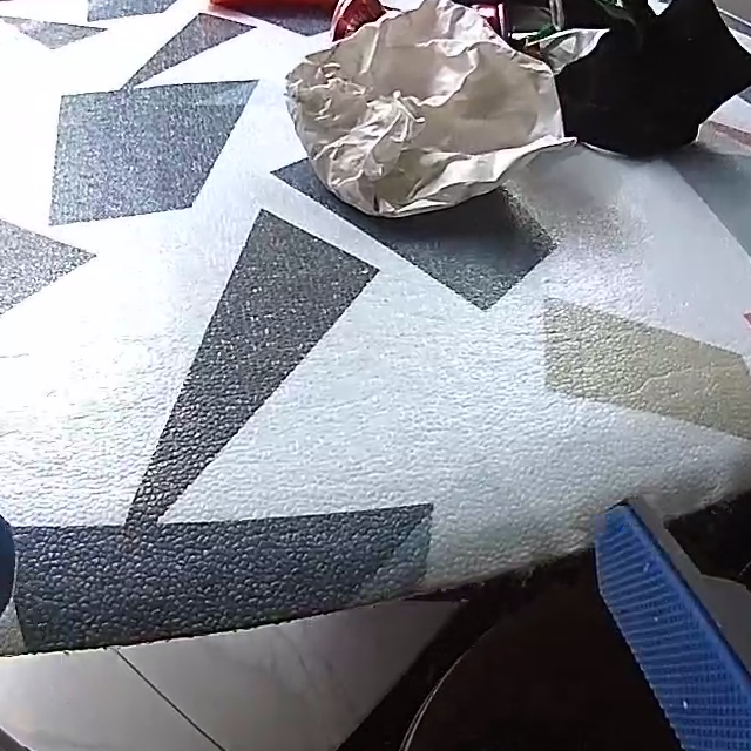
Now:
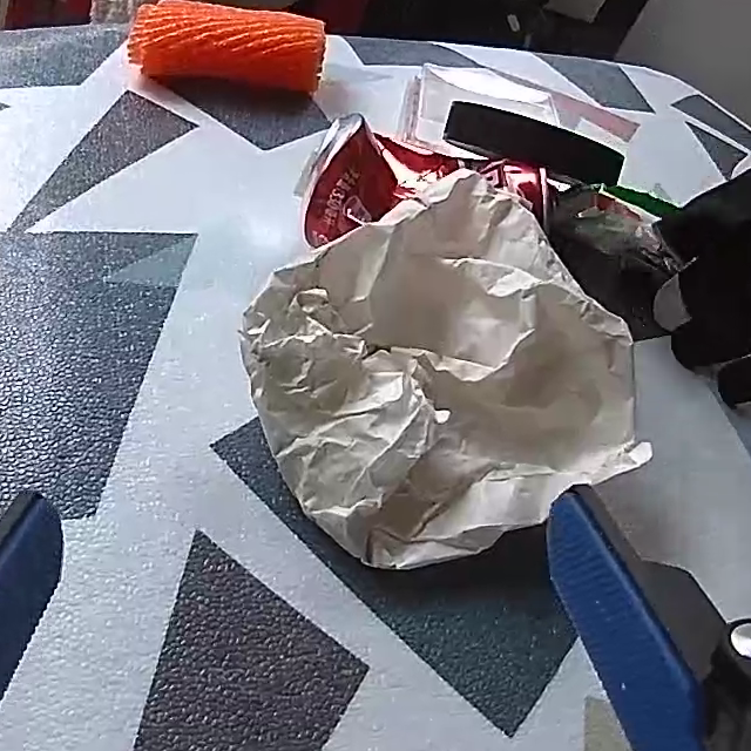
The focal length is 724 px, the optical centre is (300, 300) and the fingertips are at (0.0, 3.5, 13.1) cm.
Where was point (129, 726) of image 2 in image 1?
[209, 304]
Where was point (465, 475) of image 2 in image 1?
[441, 161]
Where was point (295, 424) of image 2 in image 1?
[323, 138]
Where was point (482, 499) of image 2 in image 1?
[453, 172]
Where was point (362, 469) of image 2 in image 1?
[366, 154]
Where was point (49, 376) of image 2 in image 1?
[156, 150]
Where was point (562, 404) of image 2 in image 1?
[507, 119]
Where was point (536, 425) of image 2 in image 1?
[494, 138]
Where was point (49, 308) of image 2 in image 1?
[154, 120]
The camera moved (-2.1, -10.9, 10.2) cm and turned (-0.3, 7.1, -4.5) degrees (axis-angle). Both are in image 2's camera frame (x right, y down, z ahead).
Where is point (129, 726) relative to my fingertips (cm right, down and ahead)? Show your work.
Same point in image 1: (209, 304)
Lens distortion: too large to triangulate
Depth ≈ 15.1 cm
Right of the camera ≈ -4.2 cm
Down from the camera ≈ 10.4 cm
Offset = (right, down, depth) - fingertips = (-4.2, 10.4, 15.1) - (0.0, 3.5, 13.1) = (-4.2, 6.9, 2.0) cm
Between the fingers? no
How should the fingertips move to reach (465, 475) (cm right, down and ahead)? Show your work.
Same point in image 1: (441, 161)
Lens distortion: small
Corrected for the turn = (441, 161) rotated by (0.3, -7.1, 4.5) degrees = (360, 167)
Shift in y = 167 - 475 = -308 px
Pixels from centre = 167 - 300 = -133 px
Depth = (focal length × move down - pixels from centre × move ahead) / shift = (724 × (-10.9) - (-133) × 10.2) / (-308) = (-7891.6 - (-1356.6)) / (-308) = -6535 / (-308) = 21.2 cm
Right of the camera ≈ 5.0 cm
Down from the camera ≈ 5.4 cm
Offset = (right, down, depth) - fingertips = (5.0, 5.4, 21.2) - (0.0, 3.5, 13.1) = (5.0, 1.9, 8.1) cm
Between the fingers? no
